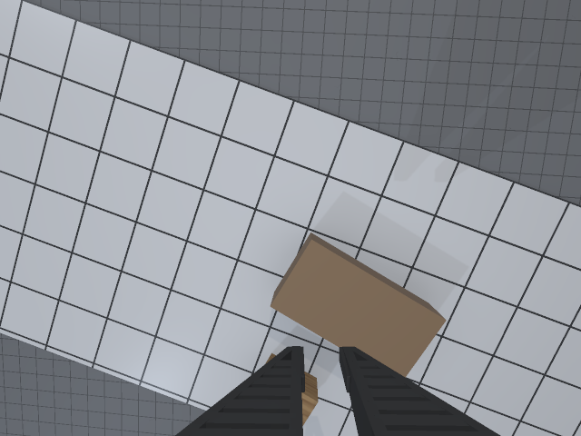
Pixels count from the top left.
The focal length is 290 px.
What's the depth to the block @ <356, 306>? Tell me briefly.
About 162 mm from the camera.

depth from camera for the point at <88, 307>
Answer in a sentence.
It's 195 mm away.

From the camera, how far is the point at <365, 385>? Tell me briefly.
91 mm.

